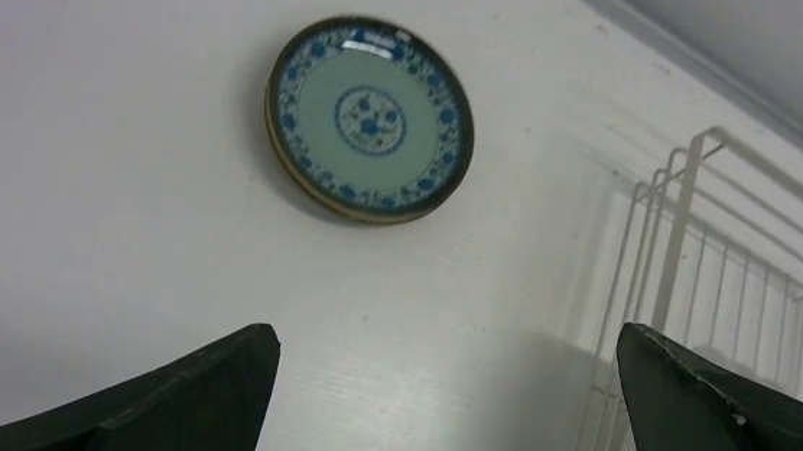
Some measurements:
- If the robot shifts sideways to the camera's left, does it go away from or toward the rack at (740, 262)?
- away from
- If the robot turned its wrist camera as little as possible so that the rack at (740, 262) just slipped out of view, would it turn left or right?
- left
